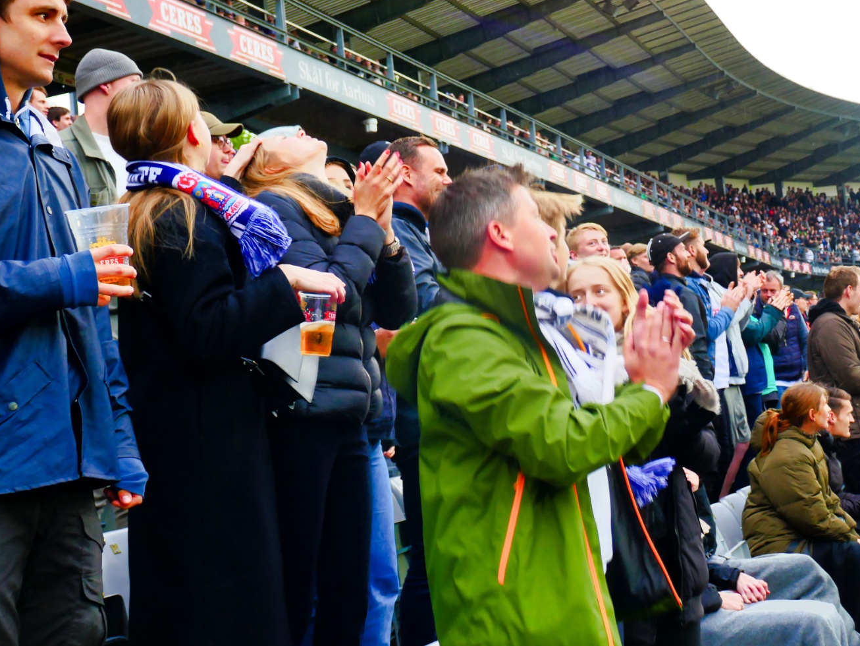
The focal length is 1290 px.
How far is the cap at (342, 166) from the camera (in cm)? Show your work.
Edge pixels: (326, 166), (353, 166)
True size ≈ 11.3 cm
Apparent size = 353 − 326 = 27 px
Depth = focal length × true size / apparent size = 1290 × 11.3 / 27 = 539.9 cm
